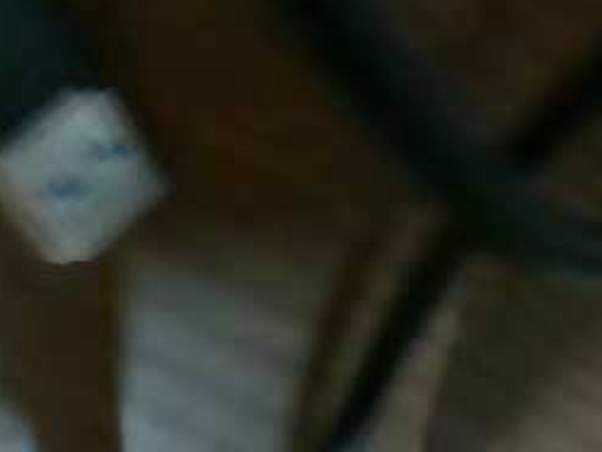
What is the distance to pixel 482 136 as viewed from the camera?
0.290 feet

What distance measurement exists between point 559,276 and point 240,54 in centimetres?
4.7

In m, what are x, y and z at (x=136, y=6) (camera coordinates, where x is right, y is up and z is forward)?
(-0.016, 0.021, 0.077)

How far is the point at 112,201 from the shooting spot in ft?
0.269

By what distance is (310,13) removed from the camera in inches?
3.16

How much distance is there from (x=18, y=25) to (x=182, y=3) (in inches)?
0.61

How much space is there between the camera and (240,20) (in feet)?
0.261

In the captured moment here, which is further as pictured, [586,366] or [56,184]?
[586,366]

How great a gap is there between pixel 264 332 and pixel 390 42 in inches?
1.40

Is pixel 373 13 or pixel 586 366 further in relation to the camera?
pixel 586 366

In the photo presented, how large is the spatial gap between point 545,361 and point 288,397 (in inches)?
1.31

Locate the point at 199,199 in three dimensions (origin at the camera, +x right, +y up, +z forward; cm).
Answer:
(-1.1, 0.3, 8.6)

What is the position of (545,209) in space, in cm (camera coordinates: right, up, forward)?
(2.8, 0.2, 9.2)

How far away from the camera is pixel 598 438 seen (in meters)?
0.108

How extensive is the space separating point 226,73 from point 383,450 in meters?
0.053

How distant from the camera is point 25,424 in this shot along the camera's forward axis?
9.3 centimetres

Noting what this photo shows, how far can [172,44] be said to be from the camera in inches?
3.12

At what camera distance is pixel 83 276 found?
87 millimetres

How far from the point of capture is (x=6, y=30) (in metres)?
0.073

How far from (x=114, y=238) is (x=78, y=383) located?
1.9cm
